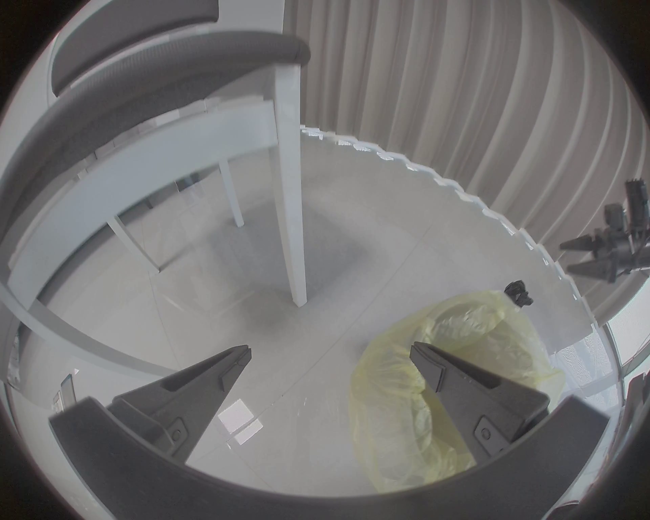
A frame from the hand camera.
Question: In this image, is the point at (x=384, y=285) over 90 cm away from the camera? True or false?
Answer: false

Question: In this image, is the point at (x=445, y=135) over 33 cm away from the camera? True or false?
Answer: true

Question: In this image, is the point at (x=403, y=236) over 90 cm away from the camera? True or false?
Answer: false

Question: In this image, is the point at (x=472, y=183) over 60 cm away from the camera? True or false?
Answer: true

